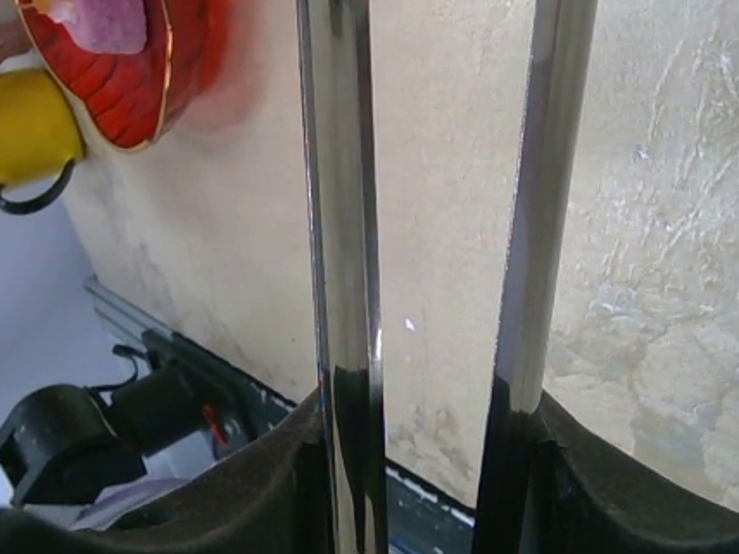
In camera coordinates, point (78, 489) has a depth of 51.6 centimeters.
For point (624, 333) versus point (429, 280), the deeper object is point (429, 280).
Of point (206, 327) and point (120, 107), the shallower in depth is point (120, 107).
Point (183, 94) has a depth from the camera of 30.1 centimeters.
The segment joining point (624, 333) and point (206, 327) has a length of 39.0 centimeters.
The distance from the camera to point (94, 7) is 35.1 centimeters.
